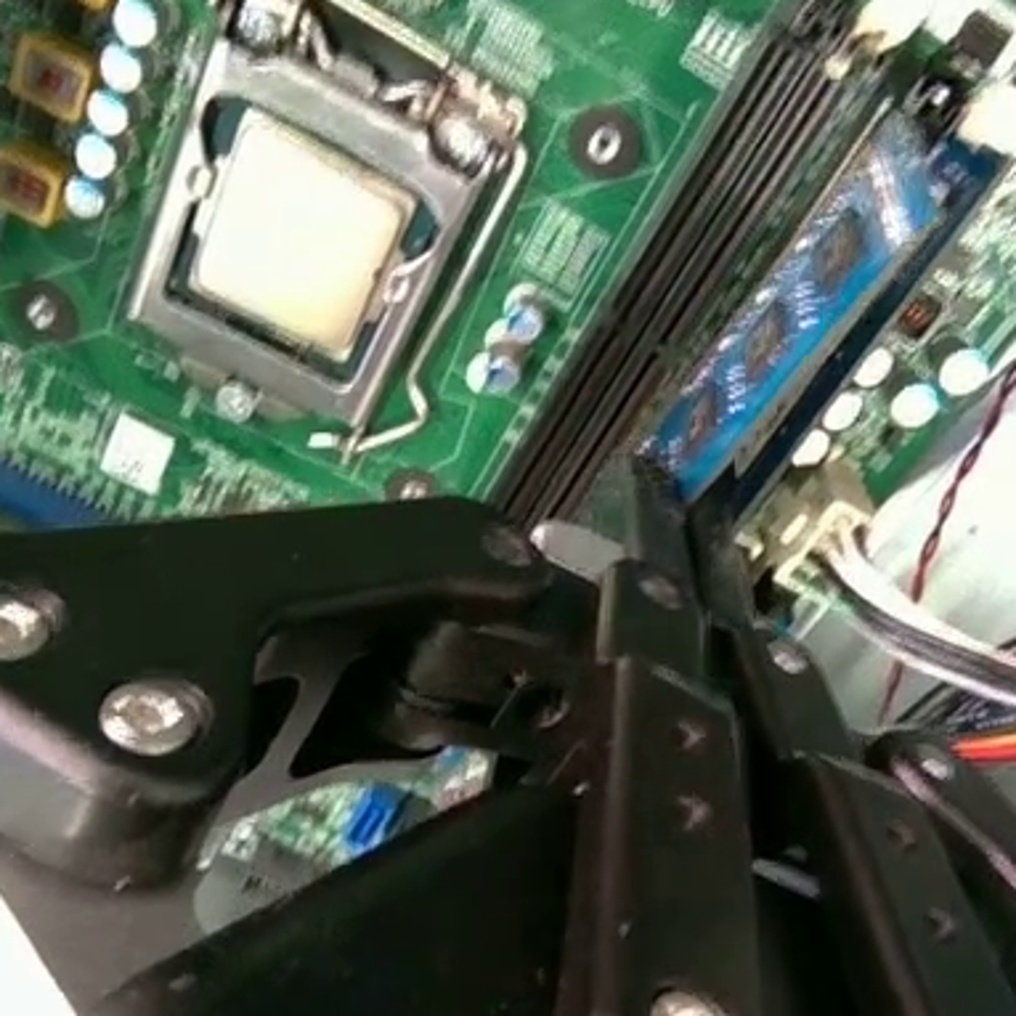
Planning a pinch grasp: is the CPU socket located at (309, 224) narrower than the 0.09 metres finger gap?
Yes
